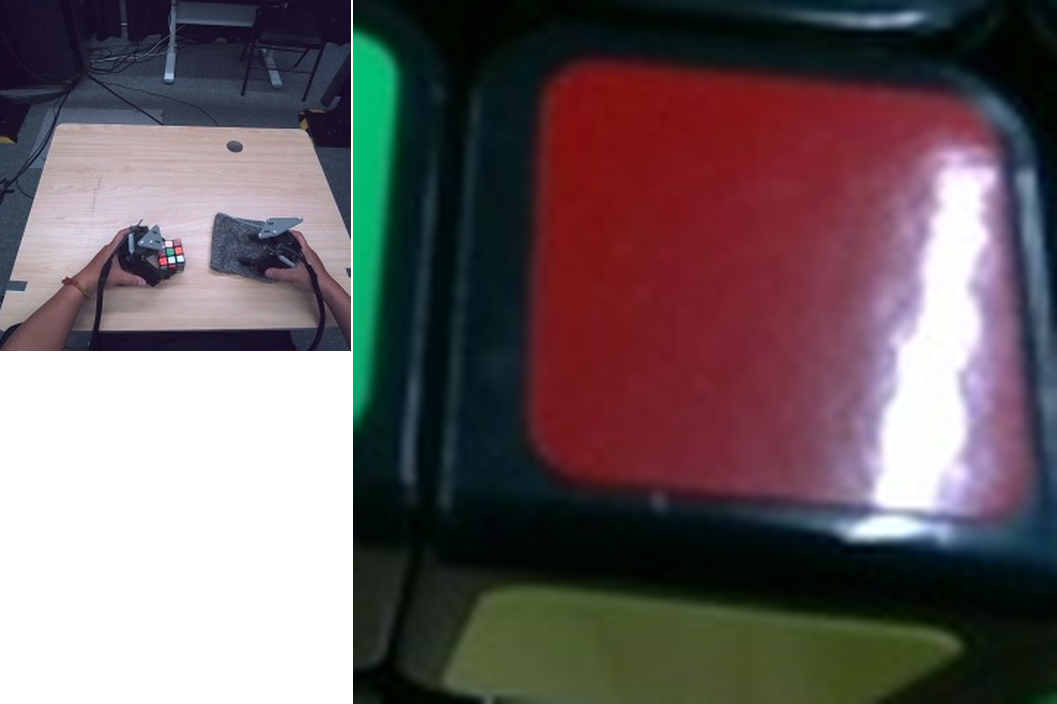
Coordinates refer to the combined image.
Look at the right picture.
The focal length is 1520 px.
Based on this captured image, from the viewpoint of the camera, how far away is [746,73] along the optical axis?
56 millimetres

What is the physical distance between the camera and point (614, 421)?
1.96 inches

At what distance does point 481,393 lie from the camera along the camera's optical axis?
0.160ft

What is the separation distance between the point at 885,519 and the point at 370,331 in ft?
0.057

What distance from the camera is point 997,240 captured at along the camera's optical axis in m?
0.056

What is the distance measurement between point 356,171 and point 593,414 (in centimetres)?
1.2

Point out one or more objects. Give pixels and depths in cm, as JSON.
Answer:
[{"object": "cube", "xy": [774, 226], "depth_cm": 5.4}]

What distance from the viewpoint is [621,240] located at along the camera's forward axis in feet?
0.171

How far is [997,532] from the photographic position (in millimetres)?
52

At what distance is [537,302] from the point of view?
0.051 m

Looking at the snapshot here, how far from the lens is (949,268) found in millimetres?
55

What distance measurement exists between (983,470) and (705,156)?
0.014 meters

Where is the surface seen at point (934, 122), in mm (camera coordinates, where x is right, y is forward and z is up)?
(8, 57, 8)

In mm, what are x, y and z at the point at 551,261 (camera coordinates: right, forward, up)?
(-5, 51, 3)
